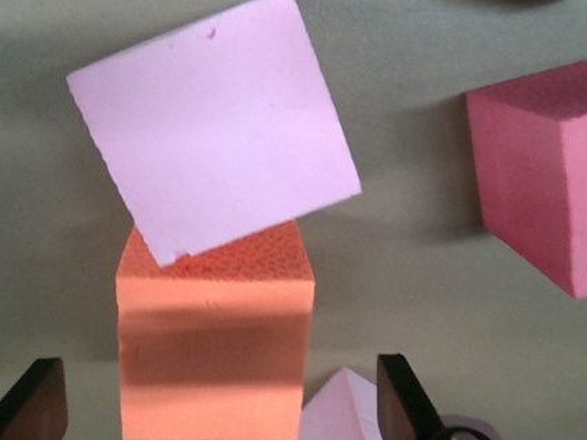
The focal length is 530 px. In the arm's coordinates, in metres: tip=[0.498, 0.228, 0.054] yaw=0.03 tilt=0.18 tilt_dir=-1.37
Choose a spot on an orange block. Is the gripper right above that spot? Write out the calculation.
Orange block: pixel (216, 324)
Going straight down, the gripper lands at: (222, 362)
Gap right in the picture ≈ -0.002 m
Gap up in the picture ≈ 0.014 m
Picture right, in the arm's axes = (cos(yaw), sin(yaw)) = (cos(0.03), sin(0.03)) = (1.000, 0.030)
Picture up, in the arm's axes = (-sin(yaw), cos(yaw)) = (-0.030, 1.000)
Move = gap right × picture right + gap up × picture up = -0.002 × (1.000, 0.030) + 0.014 × (-0.030, 1.000) = (-0.002, 0.014) m
New position = tip + move = (0.498, 0.228) + (-0.002, 0.014) = (0.496, 0.242) m
Length of the move = √((-0.002)² + 0.014²) = 0.014 m
Lined up (within 0.02 m)? 0.014 < 0.02, so yes
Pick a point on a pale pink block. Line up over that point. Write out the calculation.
Pale pink block: pixel (213, 119)
Going straight down, the gripper lands at: (222, 362)
Gap right in the picture ≈ 0.000 m
Gap up in the picture ≈ 0.076 m
Picture right, in the arm's axes = (cos(yaw), sin(yaw)) = (cos(0.03), sin(0.03)) = (1.000, 0.030)
Picture up, in the arm's axes = (-sin(yaw), cos(yaw)) = (-0.030, 1.000)
Move = gap right × picture right + gap up × picture up = 0.000 × (1.000, 0.030) + 0.076 × (-0.030, 1.000) = (-0.002, 0.076) m
New position = tip + move = (0.498, 0.228) + (-0.002, 0.076) = (0.496, 0.304) m
Length of the move = √((-0.002)² + 0.076²) = 0.076 m
Lined up before the move (within 0.02 m)? 0.076 ≥ 0.02, so no
